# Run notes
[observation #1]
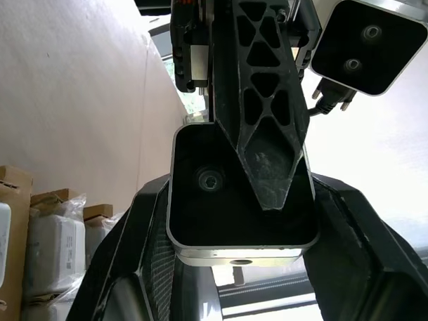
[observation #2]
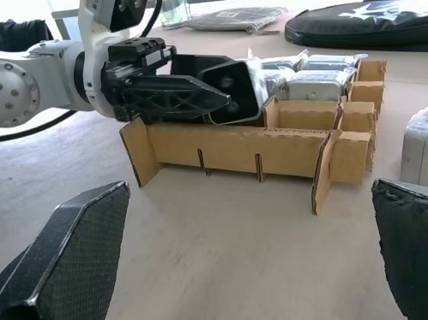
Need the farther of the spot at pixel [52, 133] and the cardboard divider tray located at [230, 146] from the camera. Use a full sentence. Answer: As for the spot at pixel [52, 133] and the cardboard divider tray located at [230, 146], the farther away is the spot at pixel [52, 133].
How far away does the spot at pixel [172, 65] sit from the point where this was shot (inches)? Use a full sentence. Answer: The spot at pixel [172, 65] is at a depth of 11.3 inches.
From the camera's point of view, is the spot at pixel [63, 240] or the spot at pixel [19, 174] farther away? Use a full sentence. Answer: For the spot at pixel [19, 174] versus the spot at pixel [63, 240], the deeper object is the spot at pixel [19, 174].
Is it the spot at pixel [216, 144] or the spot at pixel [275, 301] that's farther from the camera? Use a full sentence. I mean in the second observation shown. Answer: Between the spot at pixel [216, 144] and the spot at pixel [275, 301], the one lying at greater depth is the spot at pixel [216, 144].
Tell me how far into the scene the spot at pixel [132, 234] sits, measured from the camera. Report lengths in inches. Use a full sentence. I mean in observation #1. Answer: In camera coordinates, the spot at pixel [132, 234] has a depth of 2.5 inches.
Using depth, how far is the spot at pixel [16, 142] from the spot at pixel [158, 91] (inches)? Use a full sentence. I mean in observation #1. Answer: The Euclidean distance from the spot at pixel [16, 142] to the spot at pixel [158, 91] measures 15.2 inches.
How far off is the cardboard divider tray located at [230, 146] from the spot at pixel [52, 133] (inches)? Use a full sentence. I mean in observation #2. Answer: The estimated distance from the cardboard divider tray located at [230, 146] to the spot at pixel [52, 133] is 10.2 inches.
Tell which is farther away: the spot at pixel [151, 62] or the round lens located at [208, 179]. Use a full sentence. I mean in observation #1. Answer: Of the pair the spot at pixel [151, 62] and the round lens located at [208, 179], the one farther out is the spot at pixel [151, 62].
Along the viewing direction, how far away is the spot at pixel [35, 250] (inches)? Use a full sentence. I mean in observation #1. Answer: Seen from the camera, the spot at pixel [35, 250] lies at a depth of 5.6 inches.
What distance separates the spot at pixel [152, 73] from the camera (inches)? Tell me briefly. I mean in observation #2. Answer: The depth of the spot at pixel [152, 73] is 10.7 inches.
